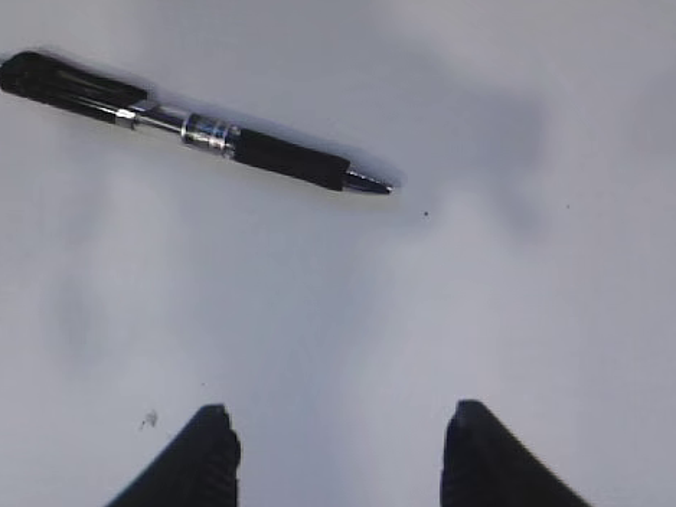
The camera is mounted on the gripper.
- Report fingertip-to-pen near column 32, row 75 range.
A. 0.34 meters B. 0.63 meters C. 0.19 meters
- C
